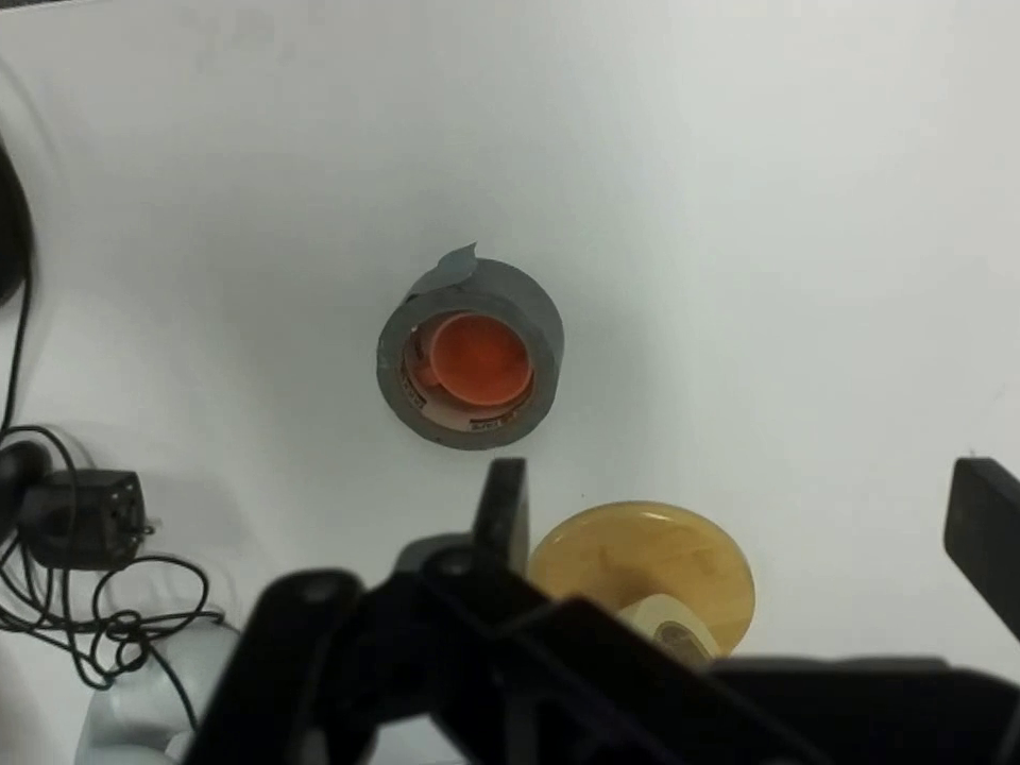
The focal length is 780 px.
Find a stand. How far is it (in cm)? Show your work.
Position in the image: (670, 537)
Edge pixels: (560, 523), (753, 618)
Size in pixels = √((753 − 560)² + (618 − 523)²) = 215 px
Physical size ≈ 15.4 cm
Depth = focal length × physical size ÷ size in pixels = 780 × 15.4 ÷ 215 = 55.9 cm
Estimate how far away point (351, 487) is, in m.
0.54
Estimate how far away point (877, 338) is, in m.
0.46
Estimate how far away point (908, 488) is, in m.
0.51
